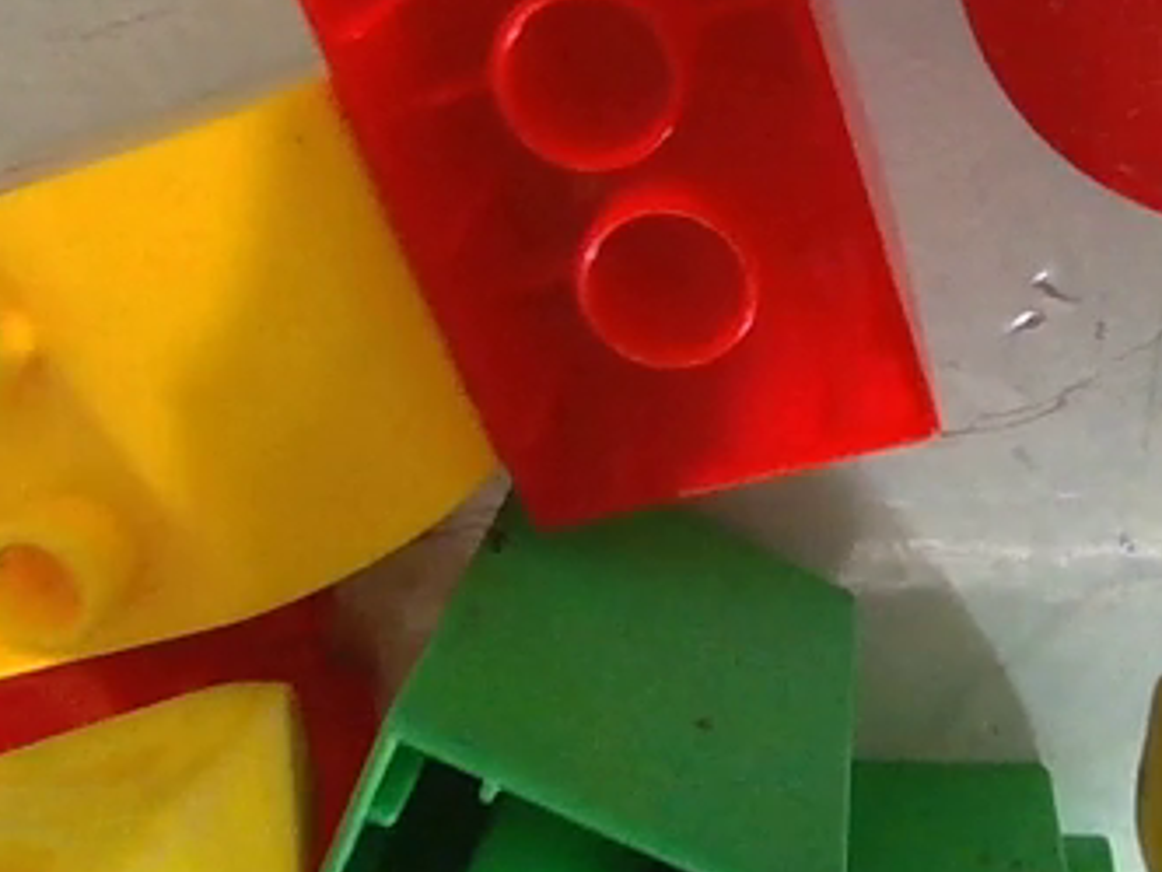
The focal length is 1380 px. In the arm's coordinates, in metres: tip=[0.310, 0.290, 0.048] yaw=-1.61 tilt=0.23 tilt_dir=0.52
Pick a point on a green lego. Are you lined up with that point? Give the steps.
Green lego: pixel (589, 859)
Where the gripper would land: (723, 754)
Error right in the image ≈ -0.009 m
Error up in the image ≈ -0.006 m
Image right, in the arm's axes = (cos(yaw), sin(yaw)) = (cos(-1.61), sin(-1.61)) = (-0.039, -0.999)
Image up, in the arm's axes = (-sin(yaw), cos(yaw)) = (0.999, -0.039)
Move = error right × image right + error up × image up = -0.009 × (-0.039, -0.999) + (-0.006) × (0.999, -0.039) = (-0.006, 0.009) m
Target = tip + move = (0.310, 0.290) + (-0.006, 0.009) = (0.304, 0.299) m
Distance to move = √((-0.006)² + 0.009²) = 0.011 m
Lined up (within 0.02 m)? 0.011 < 0.02, so yes
